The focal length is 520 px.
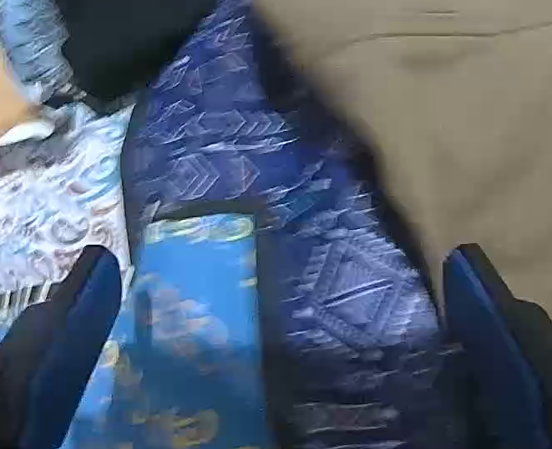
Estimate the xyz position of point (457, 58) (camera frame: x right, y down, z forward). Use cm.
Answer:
(4.6, -4.0, 11.8)

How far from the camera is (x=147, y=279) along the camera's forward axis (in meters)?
0.162

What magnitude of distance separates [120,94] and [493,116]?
0.202m

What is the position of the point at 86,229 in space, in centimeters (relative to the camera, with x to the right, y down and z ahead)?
(-8.0, 0.4, 20.9)

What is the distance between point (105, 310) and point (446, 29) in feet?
0.346

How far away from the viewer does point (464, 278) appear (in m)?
0.098

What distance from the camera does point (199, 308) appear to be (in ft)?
0.492

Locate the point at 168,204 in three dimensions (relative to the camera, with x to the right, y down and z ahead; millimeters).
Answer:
(-37, -6, 173)

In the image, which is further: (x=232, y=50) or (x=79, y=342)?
(x=232, y=50)

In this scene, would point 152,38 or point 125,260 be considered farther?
point 152,38

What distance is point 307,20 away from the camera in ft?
0.426

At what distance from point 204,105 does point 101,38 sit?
0.105 metres

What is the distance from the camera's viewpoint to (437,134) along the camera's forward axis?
112 mm

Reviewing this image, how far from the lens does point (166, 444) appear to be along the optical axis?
0.139m

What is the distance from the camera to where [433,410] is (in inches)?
4.44

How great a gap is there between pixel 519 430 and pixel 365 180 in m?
0.091

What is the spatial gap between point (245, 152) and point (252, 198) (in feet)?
0.061

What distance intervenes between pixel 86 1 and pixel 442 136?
23.8 centimetres

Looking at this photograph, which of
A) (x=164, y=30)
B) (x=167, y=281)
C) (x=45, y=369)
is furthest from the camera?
(x=164, y=30)

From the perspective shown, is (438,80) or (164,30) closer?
(438,80)

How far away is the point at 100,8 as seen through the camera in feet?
0.842

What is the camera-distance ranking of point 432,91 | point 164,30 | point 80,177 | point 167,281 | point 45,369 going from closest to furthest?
point 45,369 → point 432,91 → point 167,281 → point 80,177 → point 164,30

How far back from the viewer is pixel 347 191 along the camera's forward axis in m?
0.150
